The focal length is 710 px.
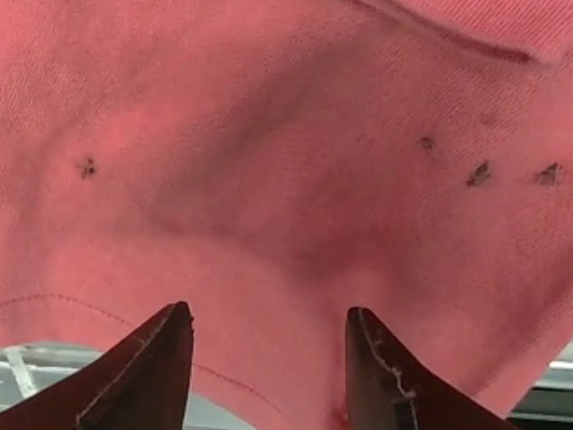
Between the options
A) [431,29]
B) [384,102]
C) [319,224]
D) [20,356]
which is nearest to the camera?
[431,29]

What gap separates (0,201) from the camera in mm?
165

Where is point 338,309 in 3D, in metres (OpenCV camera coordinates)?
(0.013, 0.024, 0.176)

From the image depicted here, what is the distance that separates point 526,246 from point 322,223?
0.045 meters

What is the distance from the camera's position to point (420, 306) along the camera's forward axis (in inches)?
6.48

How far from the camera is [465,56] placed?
129 mm

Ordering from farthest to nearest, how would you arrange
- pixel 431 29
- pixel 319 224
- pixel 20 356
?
pixel 20 356, pixel 319 224, pixel 431 29

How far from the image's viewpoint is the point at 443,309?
0.531 feet

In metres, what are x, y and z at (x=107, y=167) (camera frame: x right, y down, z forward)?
(-0.041, -0.011, 0.164)

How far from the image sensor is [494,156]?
140mm

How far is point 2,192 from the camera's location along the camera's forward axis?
16.4 centimetres

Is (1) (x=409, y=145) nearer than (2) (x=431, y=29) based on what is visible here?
No

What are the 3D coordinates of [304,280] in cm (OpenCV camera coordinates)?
(0.4, 1.6, 17.3)

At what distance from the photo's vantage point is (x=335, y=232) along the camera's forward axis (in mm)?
163

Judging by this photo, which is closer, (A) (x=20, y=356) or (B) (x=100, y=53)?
(B) (x=100, y=53)

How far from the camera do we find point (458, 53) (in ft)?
0.423

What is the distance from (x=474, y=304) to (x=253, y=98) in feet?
0.220

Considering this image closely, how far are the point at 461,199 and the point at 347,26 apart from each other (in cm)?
4.3

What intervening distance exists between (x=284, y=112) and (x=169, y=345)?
0.182 ft

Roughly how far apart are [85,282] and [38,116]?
52 millimetres

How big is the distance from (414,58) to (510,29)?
2.7 centimetres

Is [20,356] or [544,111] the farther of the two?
[20,356]

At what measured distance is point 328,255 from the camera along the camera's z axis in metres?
0.168
